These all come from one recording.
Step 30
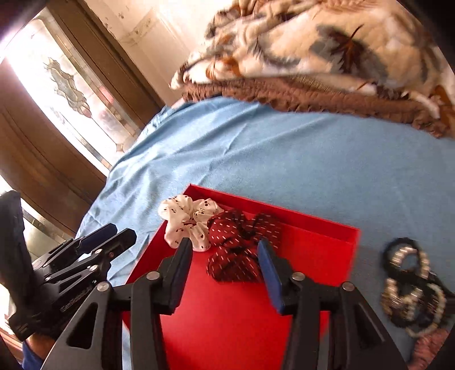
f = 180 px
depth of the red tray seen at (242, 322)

0.147 metres

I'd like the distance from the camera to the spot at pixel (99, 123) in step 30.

0.718 metres

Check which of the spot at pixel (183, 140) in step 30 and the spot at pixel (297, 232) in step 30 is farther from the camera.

The spot at pixel (183, 140) in step 30

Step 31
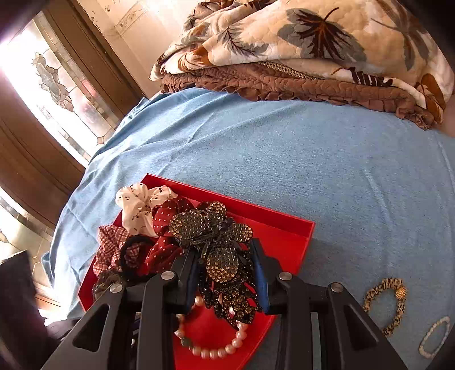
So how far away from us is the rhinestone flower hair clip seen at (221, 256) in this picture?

0.093 metres

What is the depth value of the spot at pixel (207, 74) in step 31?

0.396 metres

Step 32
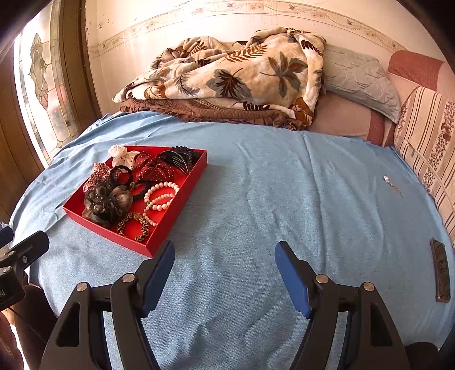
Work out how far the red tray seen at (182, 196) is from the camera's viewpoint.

0.277 metres

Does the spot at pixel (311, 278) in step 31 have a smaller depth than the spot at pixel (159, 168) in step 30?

Yes

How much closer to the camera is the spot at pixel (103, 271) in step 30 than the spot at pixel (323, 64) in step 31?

0.094 metres

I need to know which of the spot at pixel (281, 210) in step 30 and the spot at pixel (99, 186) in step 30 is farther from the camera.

The spot at pixel (99, 186) in step 30

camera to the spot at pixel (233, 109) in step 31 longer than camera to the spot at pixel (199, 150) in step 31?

Yes

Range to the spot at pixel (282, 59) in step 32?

0.392 metres

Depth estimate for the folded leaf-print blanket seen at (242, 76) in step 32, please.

0.442 metres

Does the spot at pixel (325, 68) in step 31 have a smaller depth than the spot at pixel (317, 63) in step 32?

Yes

